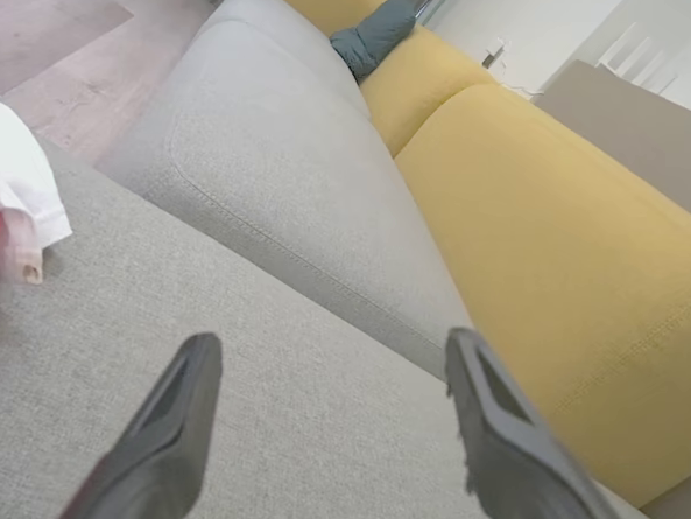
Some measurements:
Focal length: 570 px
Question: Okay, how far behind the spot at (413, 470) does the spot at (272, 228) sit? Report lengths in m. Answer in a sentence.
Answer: Along the optical axis, the spot at (272, 228) lies beyond the spot at (413, 470) by 0.276 metres.

